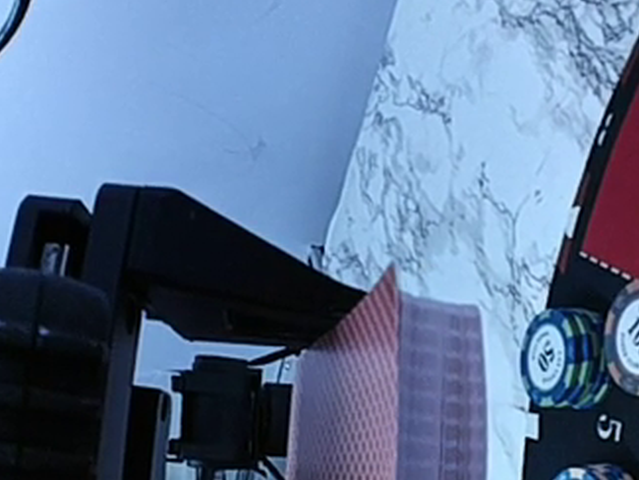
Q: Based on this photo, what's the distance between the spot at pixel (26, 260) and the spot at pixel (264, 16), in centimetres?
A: Close to 51.0 centimetres.
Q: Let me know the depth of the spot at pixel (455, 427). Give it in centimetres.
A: 11.0 centimetres.
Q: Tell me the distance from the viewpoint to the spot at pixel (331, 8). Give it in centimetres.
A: 60.2 centimetres from the camera.
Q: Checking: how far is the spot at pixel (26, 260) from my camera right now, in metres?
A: The camera is 0.132 metres from the spot at pixel (26, 260).
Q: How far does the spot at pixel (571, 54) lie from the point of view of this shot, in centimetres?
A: It's 30.0 centimetres away.
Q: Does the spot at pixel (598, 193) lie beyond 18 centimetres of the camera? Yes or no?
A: yes
